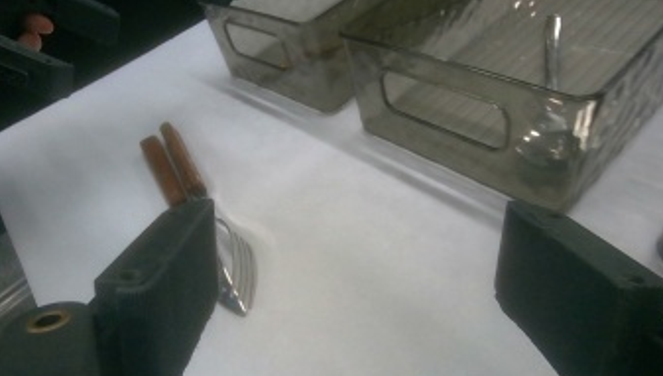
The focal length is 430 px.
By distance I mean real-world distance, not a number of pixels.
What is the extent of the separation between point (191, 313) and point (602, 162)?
22.8 cm

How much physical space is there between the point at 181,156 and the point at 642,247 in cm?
29.2

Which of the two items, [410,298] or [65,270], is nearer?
[410,298]

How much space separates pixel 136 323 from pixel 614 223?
0.761ft

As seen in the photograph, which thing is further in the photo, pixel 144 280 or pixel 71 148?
pixel 71 148

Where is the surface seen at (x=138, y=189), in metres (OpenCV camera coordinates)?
(-0.149, 0.002, 0.324)

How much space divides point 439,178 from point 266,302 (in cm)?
12.8

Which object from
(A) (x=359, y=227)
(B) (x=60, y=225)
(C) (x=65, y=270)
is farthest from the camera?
(B) (x=60, y=225)

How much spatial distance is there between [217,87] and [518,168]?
11.57 inches

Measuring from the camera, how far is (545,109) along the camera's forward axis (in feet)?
0.620

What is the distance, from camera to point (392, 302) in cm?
21.4

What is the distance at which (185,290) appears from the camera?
78 millimetres

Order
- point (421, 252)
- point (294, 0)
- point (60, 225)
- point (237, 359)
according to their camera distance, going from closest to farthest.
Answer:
point (237, 359) → point (421, 252) → point (60, 225) → point (294, 0)

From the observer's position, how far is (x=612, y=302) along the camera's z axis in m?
0.068

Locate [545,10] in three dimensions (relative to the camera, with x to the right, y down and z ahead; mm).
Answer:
(183, -152, 373)

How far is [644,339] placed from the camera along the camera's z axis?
0.068 m

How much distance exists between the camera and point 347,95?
0.339 metres

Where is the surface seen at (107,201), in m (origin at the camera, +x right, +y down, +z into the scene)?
(-0.173, 0.011, 0.322)

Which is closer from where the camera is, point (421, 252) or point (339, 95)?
point (421, 252)

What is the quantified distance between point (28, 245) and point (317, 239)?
8.76 inches

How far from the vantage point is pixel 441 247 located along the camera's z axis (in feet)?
0.757

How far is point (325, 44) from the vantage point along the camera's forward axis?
300mm

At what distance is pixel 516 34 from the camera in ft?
1.173
